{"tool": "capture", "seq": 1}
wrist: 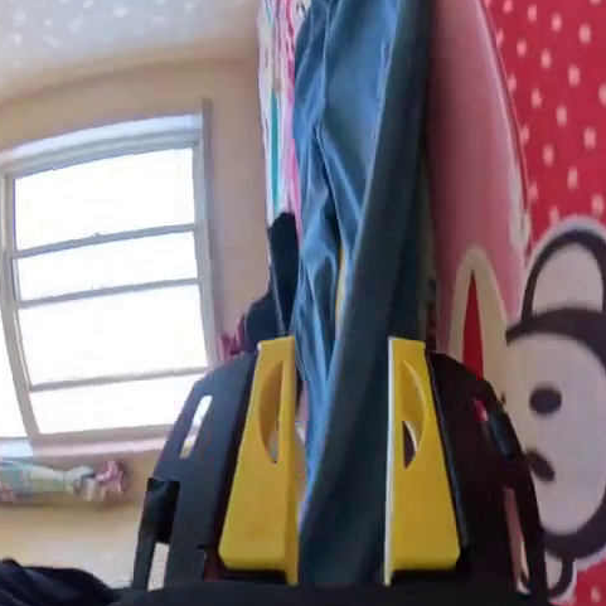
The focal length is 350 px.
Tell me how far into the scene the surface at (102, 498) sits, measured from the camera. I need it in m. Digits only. 1.59
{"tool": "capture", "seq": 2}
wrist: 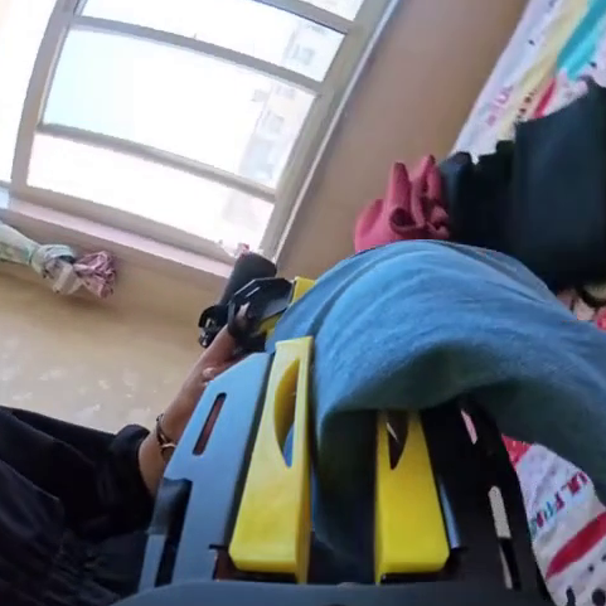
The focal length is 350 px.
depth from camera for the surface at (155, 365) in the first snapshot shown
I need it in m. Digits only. 1.94
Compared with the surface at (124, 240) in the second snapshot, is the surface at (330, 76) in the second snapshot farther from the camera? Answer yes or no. No
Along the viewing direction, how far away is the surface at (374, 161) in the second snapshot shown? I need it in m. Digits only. 1.33
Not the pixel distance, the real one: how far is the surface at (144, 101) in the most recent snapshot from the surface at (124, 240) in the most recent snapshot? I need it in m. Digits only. 0.62
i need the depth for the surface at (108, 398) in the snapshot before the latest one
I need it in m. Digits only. 1.91
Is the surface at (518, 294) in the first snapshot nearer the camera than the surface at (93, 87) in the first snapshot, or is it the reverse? surface at (518, 294) in the first snapshot
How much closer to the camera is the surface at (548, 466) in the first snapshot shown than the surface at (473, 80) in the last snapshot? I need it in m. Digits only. 1.03
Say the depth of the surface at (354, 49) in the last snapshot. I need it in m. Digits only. 1.20
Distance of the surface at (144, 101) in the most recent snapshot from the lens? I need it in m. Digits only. 1.35
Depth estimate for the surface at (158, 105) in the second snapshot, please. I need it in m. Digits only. 1.37
